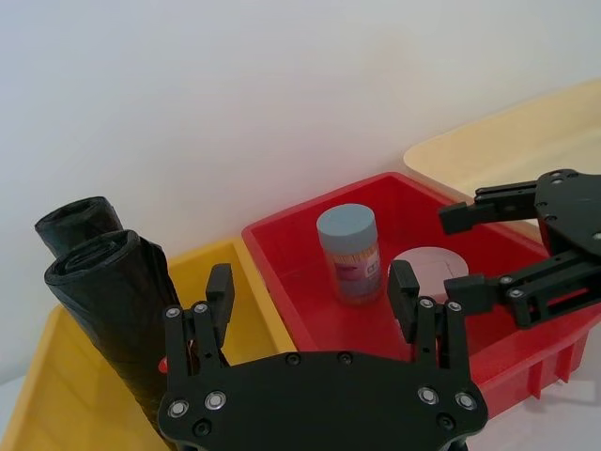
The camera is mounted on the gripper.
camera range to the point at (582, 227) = 152 millimetres
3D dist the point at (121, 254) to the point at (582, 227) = 208 millimetres
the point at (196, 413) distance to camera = 98 millimetres
